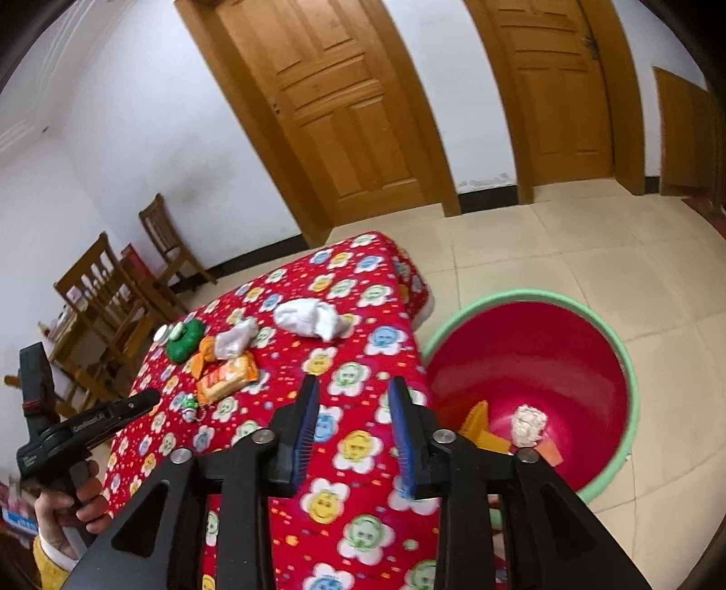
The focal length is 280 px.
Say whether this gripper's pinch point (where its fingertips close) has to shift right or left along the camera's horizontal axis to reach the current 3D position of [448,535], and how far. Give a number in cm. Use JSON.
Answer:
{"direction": "right", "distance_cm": 1.9}

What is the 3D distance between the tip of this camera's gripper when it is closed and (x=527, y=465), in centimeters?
8.4

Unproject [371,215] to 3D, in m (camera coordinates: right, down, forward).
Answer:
(0.097, -0.630, 1.789)

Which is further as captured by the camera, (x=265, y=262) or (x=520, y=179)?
(x=265, y=262)

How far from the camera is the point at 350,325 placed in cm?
30.9

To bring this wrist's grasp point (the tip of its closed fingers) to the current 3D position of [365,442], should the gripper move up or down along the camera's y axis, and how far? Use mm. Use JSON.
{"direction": "down", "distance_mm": 68}

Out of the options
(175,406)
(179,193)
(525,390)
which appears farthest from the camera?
(179,193)

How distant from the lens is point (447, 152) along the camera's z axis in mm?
1206

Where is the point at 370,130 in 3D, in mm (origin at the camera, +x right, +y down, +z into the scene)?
(76, -1034, 1371)

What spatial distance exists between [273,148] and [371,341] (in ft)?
5.13

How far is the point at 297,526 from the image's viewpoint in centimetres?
16.9

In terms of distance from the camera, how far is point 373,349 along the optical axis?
0.27 meters

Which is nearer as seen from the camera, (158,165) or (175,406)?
(175,406)

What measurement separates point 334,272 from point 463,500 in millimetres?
377

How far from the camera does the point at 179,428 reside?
300 millimetres

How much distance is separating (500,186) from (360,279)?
1343 mm

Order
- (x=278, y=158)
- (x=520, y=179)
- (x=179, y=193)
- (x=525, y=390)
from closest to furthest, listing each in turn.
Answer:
(x=525, y=390) < (x=520, y=179) < (x=278, y=158) < (x=179, y=193)

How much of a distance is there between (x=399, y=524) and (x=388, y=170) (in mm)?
1718

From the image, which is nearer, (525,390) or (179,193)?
(525,390)

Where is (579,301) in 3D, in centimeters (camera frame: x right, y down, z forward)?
(80.8, -3.4, 78.2)

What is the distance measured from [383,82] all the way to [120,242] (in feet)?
9.16

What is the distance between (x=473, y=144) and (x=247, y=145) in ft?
4.08

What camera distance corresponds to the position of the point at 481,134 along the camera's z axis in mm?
1090

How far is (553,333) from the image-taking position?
0.28m

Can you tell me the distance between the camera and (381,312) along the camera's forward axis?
1.004 feet

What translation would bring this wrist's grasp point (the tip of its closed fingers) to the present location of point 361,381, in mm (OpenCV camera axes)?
(3, 28, 121)

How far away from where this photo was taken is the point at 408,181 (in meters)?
1.57
